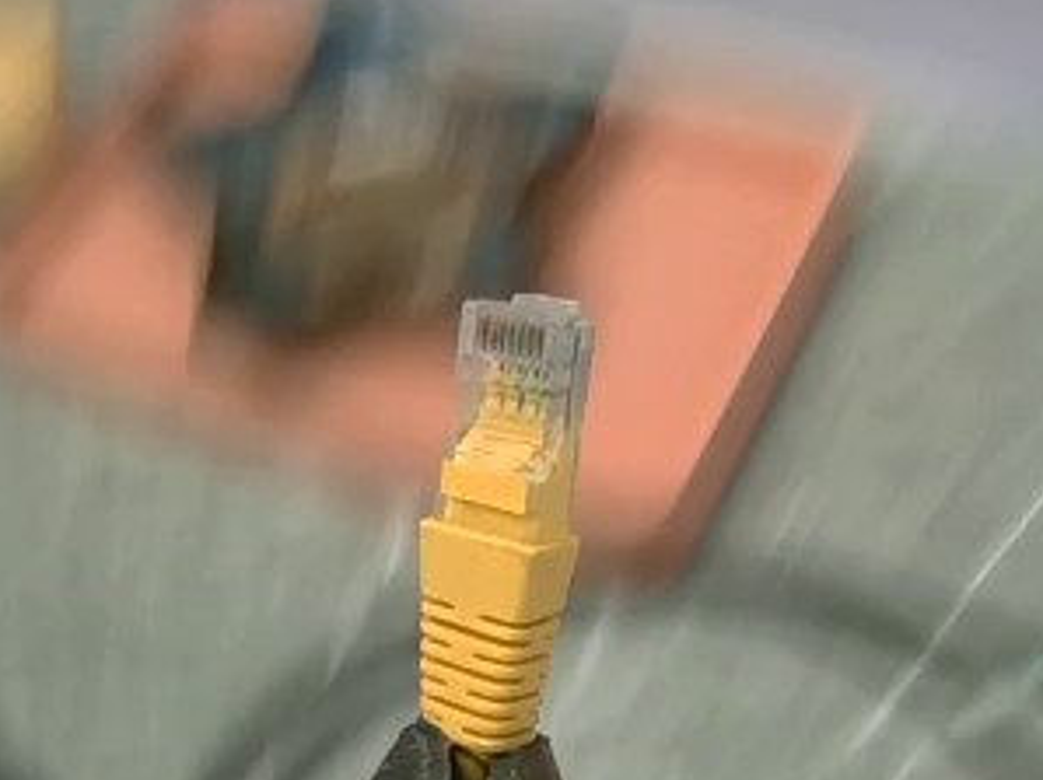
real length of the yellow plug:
43 millimeters
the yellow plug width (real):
14 millimeters
